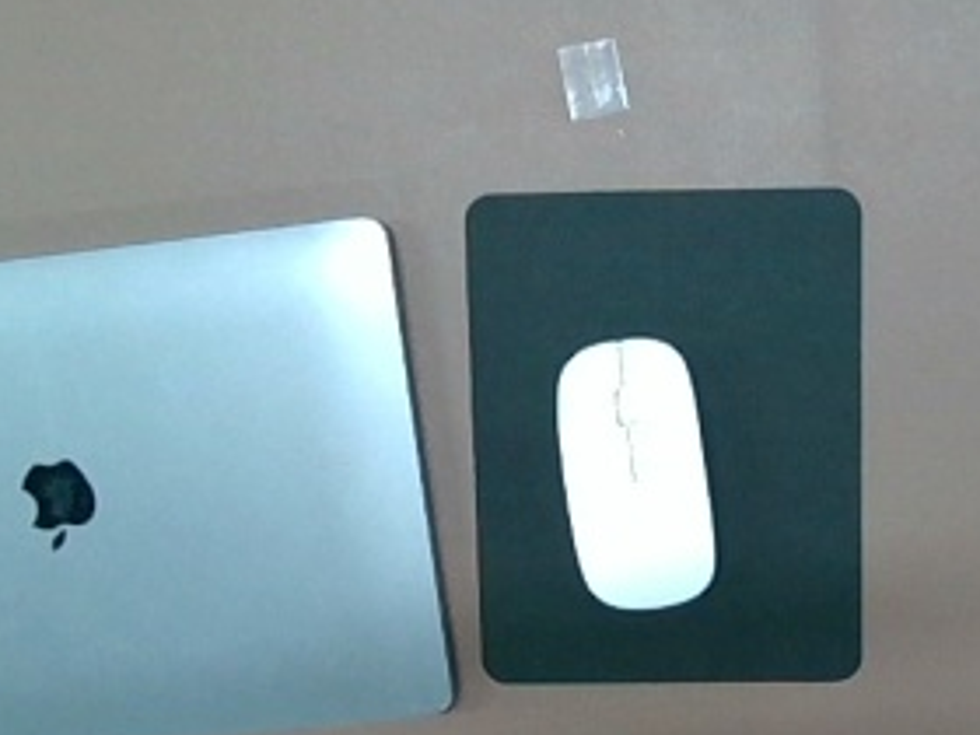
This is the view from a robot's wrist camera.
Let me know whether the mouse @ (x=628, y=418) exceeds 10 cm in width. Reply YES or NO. NO
